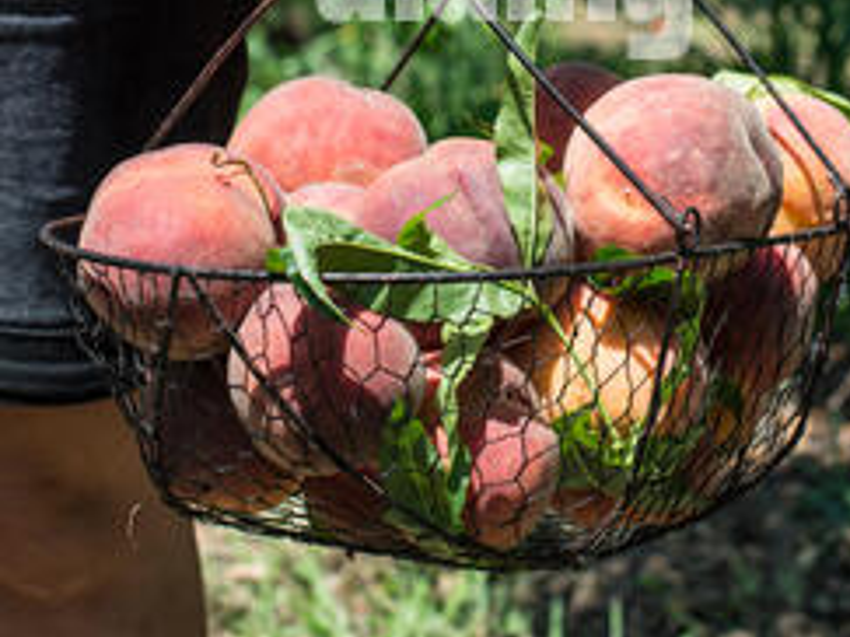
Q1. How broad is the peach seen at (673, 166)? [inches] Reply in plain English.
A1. 3.1 in wide.

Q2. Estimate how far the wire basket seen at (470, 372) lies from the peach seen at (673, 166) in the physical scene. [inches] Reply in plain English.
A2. Roughly 4.2 in.

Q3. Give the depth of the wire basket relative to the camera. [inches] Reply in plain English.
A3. Estimated at 42.4 in.

